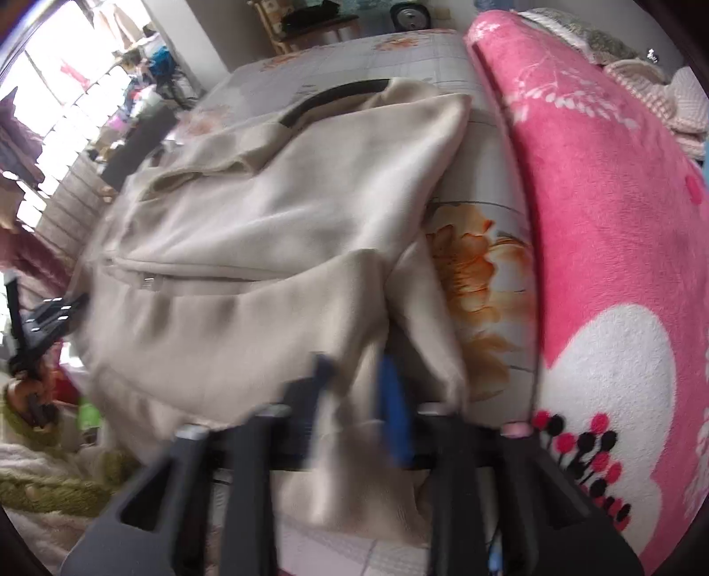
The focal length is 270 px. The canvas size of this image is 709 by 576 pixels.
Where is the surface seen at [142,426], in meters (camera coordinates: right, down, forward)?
(-0.163, 0.105, 0.147)

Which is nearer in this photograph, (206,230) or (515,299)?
(515,299)

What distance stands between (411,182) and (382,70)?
283 millimetres

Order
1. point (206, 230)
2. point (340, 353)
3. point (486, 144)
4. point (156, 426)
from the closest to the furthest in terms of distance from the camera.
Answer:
point (340, 353) < point (156, 426) < point (486, 144) < point (206, 230)

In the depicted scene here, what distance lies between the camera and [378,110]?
0.640ft

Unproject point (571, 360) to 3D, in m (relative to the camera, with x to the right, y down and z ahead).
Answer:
(0.108, 0.033, 0.098)

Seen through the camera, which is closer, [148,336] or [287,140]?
[148,336]

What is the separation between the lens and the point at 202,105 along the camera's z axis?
41.8 centimetres

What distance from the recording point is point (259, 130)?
0.711 ft

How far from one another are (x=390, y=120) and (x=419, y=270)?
0.464 ft

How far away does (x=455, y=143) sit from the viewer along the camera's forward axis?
160mm

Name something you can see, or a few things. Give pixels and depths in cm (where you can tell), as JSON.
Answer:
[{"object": "jacket", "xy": [266, 248], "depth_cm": 15.7}, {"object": "pink flowered blanket", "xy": [598, 222]}]

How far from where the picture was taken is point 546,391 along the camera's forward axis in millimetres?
105

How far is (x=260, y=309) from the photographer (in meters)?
0.16

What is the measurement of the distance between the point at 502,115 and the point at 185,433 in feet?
1.07

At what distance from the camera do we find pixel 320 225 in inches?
6.01

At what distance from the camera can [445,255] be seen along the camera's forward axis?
5.50 inches

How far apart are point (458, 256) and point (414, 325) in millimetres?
48
